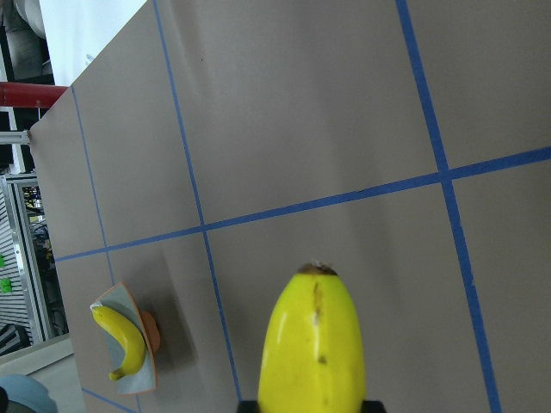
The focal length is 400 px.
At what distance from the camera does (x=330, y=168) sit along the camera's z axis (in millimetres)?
463

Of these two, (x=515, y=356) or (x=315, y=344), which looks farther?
(x=515, y=356)

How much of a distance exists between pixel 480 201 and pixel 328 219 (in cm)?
17.1

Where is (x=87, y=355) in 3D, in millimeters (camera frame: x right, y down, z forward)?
(-534, 428, 1125)

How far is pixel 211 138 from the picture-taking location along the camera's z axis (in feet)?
1.989

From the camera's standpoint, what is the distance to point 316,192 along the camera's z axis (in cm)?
48.2

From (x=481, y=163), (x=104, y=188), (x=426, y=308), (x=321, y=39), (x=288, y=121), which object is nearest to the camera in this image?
(x=481, y=163)

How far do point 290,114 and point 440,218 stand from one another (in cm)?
21.8

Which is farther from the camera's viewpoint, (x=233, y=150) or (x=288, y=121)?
(x=233, y=150)

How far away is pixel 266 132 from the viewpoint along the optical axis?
0.525 meters

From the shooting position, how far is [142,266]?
81.6cm

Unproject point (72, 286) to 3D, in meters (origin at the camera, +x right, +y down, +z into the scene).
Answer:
(-0.575, 0.230, 1.124)

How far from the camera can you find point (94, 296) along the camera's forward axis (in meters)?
1.026

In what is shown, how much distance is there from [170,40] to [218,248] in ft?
1.133

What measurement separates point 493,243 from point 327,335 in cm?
27.3

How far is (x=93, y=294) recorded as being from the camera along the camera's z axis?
40.35 inches

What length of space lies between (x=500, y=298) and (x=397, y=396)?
170mm

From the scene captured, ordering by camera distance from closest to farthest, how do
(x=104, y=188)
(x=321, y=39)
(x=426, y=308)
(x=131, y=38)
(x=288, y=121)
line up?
(x=426, y=308) < (x=321, y=39) < (x=288, y=121) < (x=131, y=38) < (x=104, y=188)

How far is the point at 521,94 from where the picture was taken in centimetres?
32.4

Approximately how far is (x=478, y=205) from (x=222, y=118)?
1.200ft

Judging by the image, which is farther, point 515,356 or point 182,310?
point 182,310

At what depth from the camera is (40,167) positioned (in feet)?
3.858

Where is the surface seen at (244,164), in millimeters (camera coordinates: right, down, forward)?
(-45, -57, 564)
